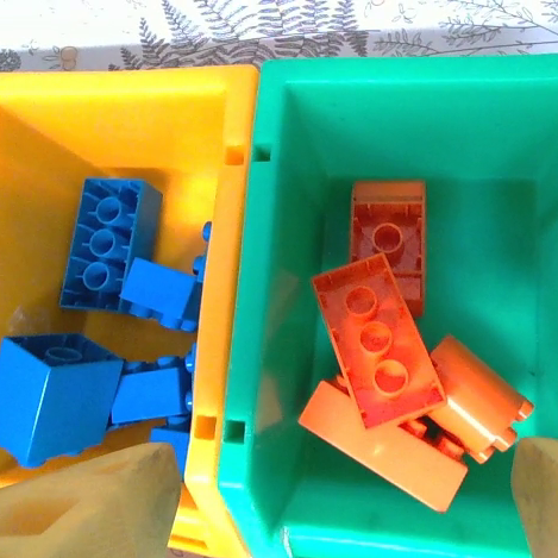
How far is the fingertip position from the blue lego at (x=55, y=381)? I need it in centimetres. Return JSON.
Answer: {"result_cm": 12.7}
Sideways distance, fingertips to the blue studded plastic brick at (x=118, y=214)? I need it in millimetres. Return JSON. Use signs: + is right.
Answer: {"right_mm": -105}
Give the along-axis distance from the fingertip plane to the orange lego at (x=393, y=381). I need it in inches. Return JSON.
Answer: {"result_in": 2.7}
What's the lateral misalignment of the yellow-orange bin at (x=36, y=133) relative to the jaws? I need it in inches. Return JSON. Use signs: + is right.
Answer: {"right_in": -5.2}
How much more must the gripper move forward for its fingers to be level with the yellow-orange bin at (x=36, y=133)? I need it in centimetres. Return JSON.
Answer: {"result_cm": 13.9}
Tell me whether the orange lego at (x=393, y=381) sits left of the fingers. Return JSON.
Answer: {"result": false}
